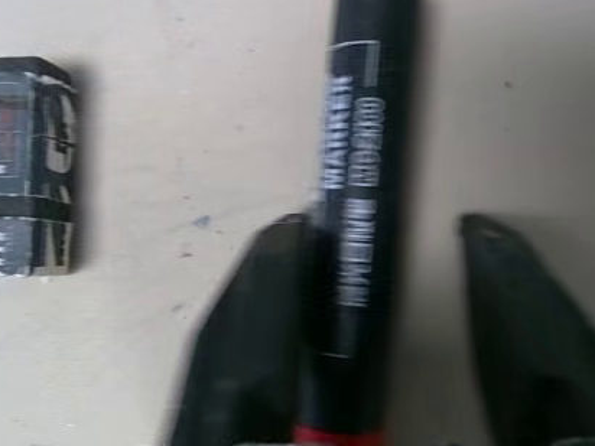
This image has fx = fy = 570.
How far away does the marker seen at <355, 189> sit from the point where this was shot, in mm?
About 113 mm

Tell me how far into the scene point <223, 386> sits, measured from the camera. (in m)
About 0.079 m

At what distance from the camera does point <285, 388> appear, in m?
About 0.083 m

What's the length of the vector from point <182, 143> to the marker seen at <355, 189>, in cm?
About 4.1 cm

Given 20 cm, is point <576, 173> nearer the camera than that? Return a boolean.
True

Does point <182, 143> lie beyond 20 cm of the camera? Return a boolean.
False

